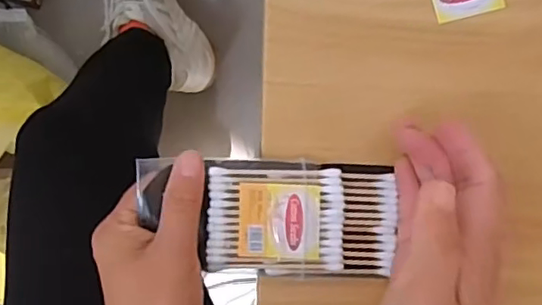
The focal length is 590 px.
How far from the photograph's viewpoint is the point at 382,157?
1.116ft

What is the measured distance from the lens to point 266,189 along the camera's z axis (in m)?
0.32

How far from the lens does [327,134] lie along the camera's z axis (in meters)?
0.34

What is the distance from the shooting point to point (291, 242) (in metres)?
0.32

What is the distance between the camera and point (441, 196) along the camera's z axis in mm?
272

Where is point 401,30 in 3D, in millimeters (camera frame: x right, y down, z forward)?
(71, -70, 351)

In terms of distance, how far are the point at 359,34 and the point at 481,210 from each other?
11.8 centimetres

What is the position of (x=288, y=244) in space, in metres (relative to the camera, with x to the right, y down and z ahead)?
(0.007, 0.048, 0.322)

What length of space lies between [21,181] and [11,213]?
27 millimetres

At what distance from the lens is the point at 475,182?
0.957 feet

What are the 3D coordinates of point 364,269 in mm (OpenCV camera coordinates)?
(47, 62, 331)

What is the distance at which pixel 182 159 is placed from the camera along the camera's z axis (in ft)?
1.02

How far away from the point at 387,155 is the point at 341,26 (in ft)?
0.25

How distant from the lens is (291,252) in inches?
12.69

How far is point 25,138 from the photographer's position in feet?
1.40
